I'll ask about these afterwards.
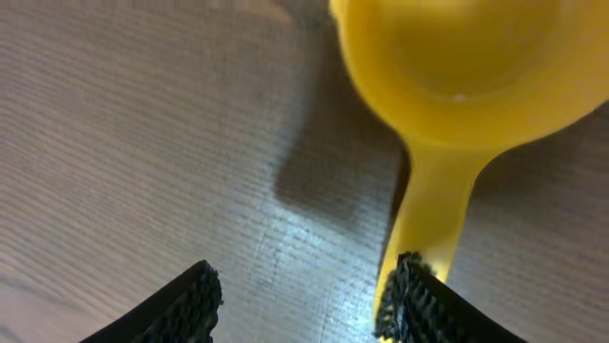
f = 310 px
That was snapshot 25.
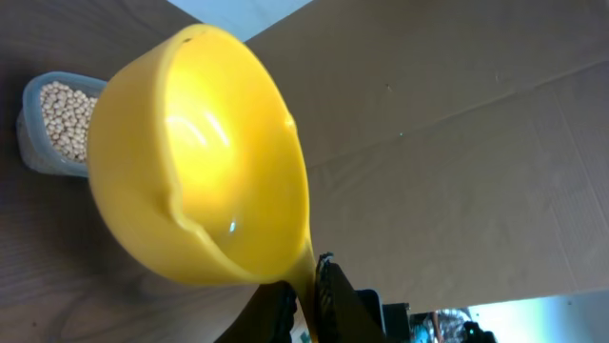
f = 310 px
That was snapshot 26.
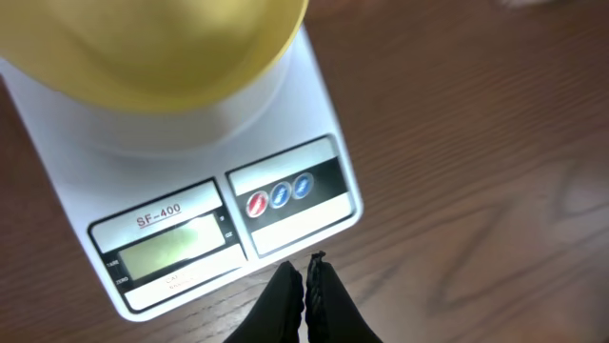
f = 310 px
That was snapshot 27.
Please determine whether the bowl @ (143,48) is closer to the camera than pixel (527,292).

Yep

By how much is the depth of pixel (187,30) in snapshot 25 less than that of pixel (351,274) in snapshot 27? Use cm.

9.7 centimetres

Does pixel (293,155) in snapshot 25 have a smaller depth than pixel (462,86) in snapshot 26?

Yep

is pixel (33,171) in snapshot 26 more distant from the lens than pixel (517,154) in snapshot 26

Nope

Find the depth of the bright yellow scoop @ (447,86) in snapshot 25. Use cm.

9.6 centimetres

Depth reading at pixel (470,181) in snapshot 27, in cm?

24.2 centimetres

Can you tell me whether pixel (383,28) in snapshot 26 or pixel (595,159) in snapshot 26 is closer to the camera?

Pixel (595,159) in snapshot 26

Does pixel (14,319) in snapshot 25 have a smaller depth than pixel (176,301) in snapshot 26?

Yep

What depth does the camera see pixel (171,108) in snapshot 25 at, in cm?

12.9 centimetres

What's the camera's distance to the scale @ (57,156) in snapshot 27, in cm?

14.9 centimetres

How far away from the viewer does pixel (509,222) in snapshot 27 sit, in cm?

25.3 centimetres

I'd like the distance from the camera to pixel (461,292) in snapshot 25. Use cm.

11.6 centimetres

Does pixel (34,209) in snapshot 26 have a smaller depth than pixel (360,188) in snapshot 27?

Nope

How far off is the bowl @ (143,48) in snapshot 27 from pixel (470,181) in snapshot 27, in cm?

23.7 centimetres

